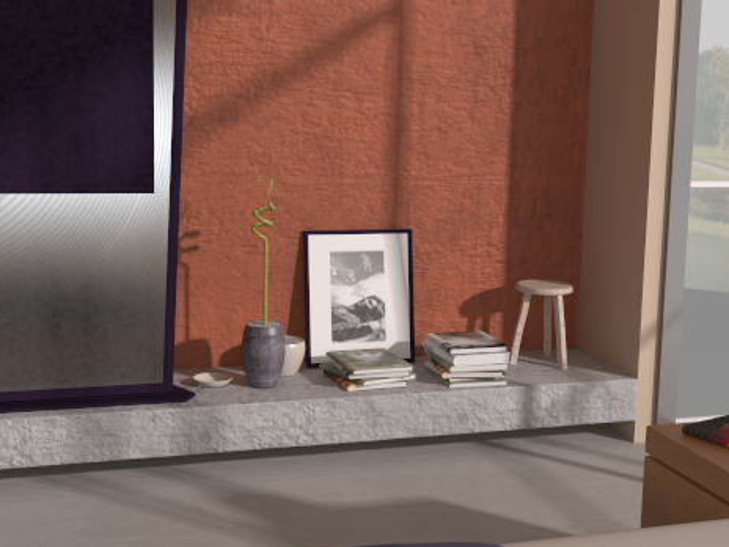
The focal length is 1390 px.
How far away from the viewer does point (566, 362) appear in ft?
19.0

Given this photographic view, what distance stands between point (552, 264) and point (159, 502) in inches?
81.9

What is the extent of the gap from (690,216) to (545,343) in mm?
16925

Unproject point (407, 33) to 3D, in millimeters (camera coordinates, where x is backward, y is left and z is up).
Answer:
(-5702, -178, 982)

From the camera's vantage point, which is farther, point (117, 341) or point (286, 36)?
point (286, 36)

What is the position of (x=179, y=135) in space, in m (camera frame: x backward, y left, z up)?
(-5.11, 0.66, 0.50)

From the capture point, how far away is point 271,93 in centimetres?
558

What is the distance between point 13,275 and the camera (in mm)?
4966

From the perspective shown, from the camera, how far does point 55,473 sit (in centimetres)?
521

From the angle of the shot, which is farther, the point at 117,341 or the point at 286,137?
the point at 286,137

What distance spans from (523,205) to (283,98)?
1.15 meters

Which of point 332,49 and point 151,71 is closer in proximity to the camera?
point 151,71

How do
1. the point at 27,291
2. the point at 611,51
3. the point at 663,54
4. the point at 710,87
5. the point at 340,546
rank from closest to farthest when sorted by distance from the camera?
the point at 340,546, the point at 27,291, the point at 663,54, the point at 611,51, the point at 710,87

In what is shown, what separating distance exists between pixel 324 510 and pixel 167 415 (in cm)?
68

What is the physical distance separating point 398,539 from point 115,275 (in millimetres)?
1398

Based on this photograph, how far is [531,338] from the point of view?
6.11 m

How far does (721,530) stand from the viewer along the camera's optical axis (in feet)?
10.0

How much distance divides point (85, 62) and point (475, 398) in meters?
1.91

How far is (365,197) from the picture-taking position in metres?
5.77

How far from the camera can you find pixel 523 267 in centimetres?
604

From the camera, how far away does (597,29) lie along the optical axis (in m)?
5.89

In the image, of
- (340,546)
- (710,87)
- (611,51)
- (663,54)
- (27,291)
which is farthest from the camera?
(710,87)

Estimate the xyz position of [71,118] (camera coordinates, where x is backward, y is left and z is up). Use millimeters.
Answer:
(-4960, 1008, 538)
